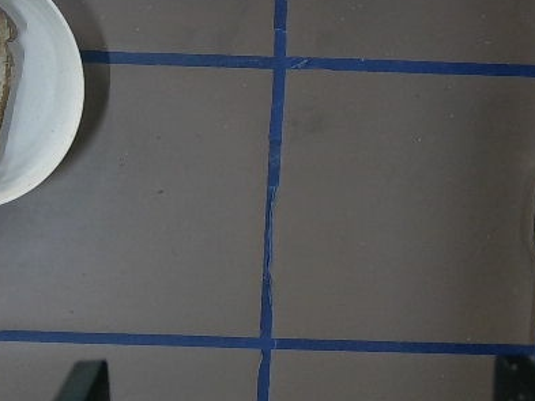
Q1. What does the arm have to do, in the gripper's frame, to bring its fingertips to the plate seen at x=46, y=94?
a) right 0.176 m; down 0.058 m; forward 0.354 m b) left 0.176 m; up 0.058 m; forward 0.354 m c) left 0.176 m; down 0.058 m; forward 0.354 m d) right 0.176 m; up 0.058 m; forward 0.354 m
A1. b) left 0.176 m; up 0.058 m; forward 0.354 m

